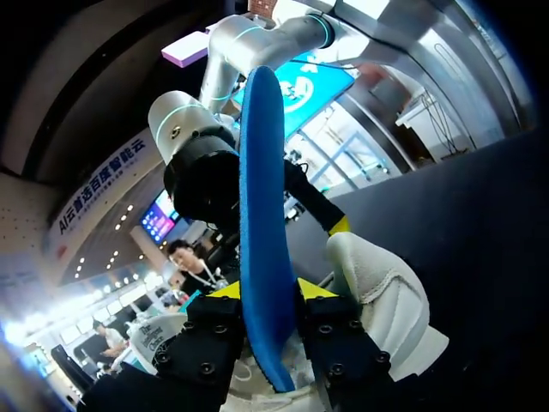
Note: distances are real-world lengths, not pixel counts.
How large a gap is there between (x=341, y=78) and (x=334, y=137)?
209.0 centimetres

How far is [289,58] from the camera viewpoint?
311 millimetres

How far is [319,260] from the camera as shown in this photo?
1.278 ft

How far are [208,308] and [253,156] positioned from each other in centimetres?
7.7

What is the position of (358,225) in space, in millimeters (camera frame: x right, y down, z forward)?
(183, 32, 357)

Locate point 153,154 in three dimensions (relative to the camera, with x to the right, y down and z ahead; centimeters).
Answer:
(-420.7, -196.1, 513.6)

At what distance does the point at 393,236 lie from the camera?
0.230 meters

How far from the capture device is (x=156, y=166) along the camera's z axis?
5.241 metres

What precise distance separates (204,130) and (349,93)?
1826 mm

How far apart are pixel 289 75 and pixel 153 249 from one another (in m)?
6.633

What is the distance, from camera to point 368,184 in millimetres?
2640

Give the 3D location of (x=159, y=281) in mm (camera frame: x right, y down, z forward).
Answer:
(-3848, 2422, 4901)

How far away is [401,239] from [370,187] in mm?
282

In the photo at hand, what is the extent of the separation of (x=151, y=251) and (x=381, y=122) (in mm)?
7218

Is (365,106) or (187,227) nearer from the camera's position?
(365,106)

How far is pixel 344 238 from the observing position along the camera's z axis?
0.320 ft

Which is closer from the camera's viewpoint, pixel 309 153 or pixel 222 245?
pixel 222 245

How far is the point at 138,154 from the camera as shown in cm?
507.9

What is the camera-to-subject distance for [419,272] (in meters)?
0.141

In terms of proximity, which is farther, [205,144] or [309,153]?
[309,153]

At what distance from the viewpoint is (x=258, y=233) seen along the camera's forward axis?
83mm

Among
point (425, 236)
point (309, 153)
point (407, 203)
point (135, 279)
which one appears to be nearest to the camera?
point (425, 236)

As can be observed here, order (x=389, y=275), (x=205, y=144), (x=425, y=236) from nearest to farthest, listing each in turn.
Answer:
(x=389, y=275) → (x=205, y=144) → (x=425, y=236)
